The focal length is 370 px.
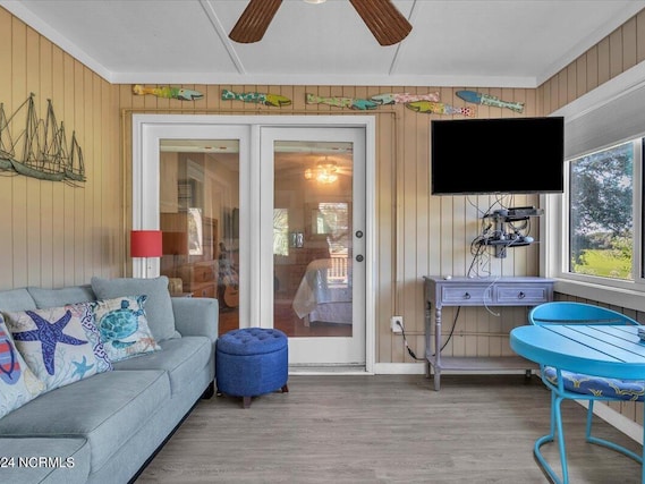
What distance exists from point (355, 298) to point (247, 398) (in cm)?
122

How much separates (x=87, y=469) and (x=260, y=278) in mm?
1992

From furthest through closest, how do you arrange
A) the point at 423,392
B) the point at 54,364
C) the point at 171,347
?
1. the point at 423,392
2. the point at 171,347
3. the point at 54,364

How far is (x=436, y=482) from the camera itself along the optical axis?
67.0 inches

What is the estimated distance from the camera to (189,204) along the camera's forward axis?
10.7 feet

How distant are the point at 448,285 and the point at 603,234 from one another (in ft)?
3.63

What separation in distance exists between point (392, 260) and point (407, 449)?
5.01 ft

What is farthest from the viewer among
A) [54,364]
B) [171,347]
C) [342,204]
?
[342,204]

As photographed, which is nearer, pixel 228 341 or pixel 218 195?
pixel 228 341

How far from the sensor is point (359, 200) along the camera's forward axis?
3.21 metres

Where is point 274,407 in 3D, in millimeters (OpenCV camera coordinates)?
(-317, 1112, 2472)

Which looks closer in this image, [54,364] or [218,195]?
[54,364]

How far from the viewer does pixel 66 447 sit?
1248 mm

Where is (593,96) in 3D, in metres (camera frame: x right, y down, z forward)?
(1.83, -0.98, 2.41)

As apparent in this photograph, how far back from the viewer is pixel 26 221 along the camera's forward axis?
2288 mm

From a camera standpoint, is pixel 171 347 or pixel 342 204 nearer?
pixel 171 347

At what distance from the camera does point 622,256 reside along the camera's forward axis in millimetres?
2301

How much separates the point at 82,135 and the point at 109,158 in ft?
1.07

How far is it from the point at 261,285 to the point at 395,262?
1180mm

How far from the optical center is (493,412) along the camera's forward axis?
2380 mm

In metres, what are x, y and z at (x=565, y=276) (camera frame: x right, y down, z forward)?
(1.92, 0.27, 2.82)

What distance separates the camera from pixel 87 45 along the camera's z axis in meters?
2.73

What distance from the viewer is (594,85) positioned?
2429 millimetres
